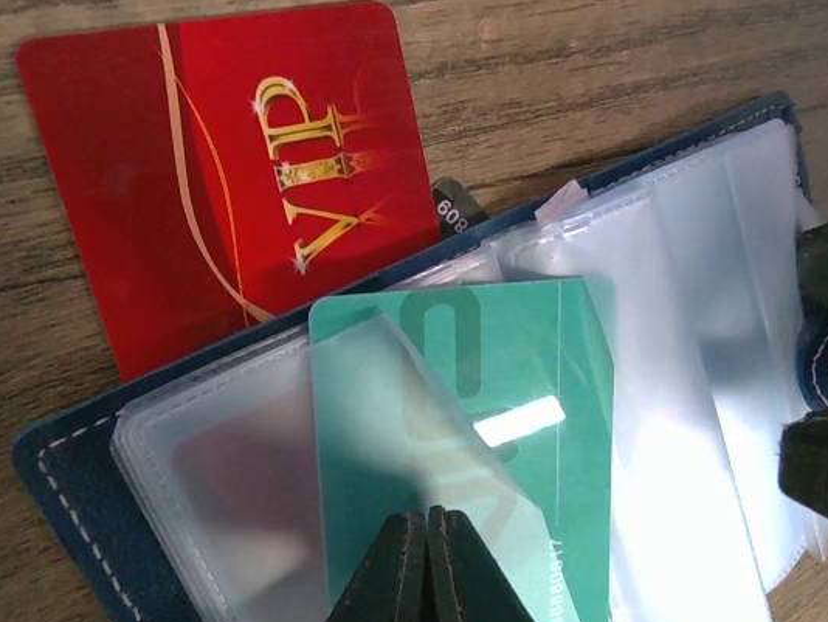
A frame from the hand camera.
Question: Sweeping a vertical line from the image's left edge toward its right, would it reach the red VIP card at pixel column 236, row 157 before the teal credit card at pixel column 518, row 351?
Answer: yes

Question: Told to pick the object farther right in the photo, which should the robot choose: the red VIP card at pixel column 236, row 157 or the teal credit card at pixel column 518, row 351?
Answer: the teal credit card

Question: In a Cartesian frame with y pointing up over the image, would subtracting the y of the teal credit card at pixel column 518, row 351 from the y of the red VIP card at pixel column 236, row 157 give a negative or positive number?
Answer: positive

